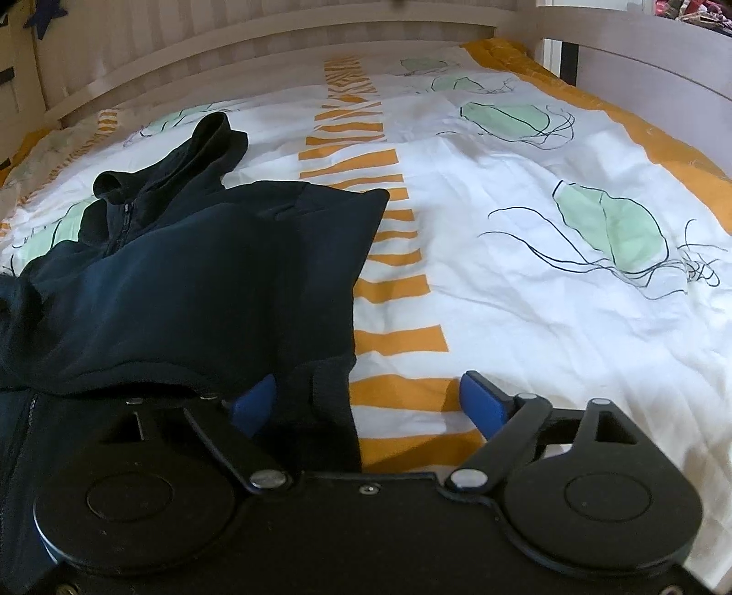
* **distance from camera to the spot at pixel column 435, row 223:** 23 cm
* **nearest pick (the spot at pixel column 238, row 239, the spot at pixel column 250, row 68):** The spot at pixel column 238, row 239
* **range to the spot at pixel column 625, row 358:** 12 cm
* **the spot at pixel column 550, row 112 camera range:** 38 cm
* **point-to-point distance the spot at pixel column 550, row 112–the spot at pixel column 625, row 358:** 42 cm
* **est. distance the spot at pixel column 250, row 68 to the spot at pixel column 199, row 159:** 82 cm
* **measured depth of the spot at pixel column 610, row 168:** 29 cm
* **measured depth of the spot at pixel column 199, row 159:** 32 cm
